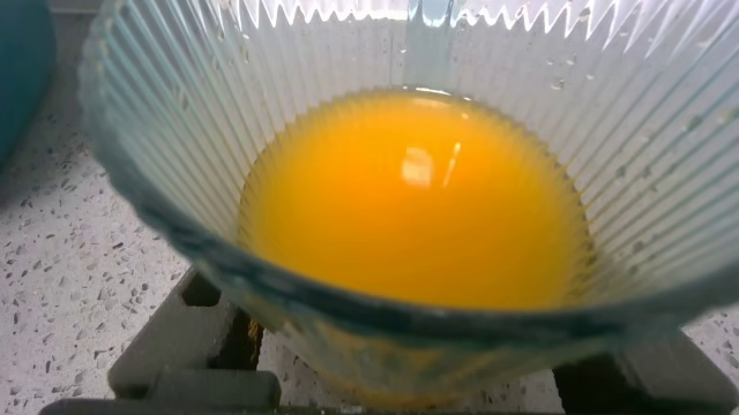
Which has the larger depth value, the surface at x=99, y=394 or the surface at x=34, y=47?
That would be the surface at x=34, y=47.
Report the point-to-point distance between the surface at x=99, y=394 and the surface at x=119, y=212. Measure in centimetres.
The distance is about 7.3cm.
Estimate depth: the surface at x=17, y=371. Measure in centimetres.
Maybe 12.3cm.
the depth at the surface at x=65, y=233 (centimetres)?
Close to 15.2cm.
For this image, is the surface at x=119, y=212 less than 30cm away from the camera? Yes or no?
yes
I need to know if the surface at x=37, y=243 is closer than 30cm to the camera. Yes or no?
yes
